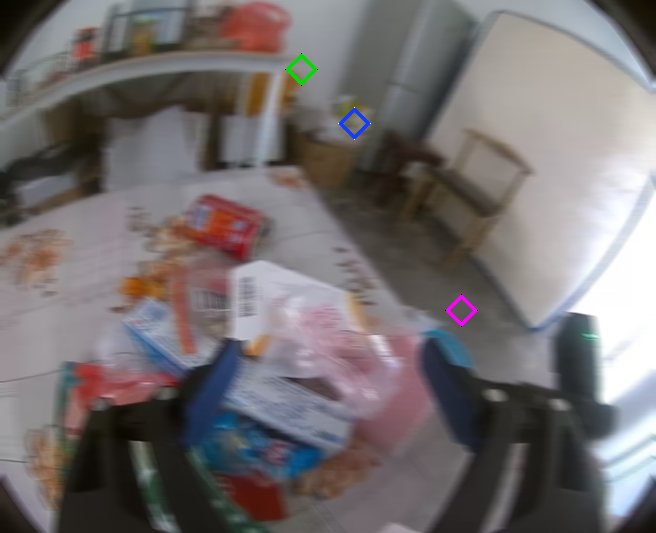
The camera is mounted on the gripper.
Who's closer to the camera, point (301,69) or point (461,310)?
Should be point (461,310).
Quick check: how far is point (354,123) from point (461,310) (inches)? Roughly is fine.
I'd say 52 in.
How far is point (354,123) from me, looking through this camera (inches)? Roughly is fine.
I'd say 60 in.
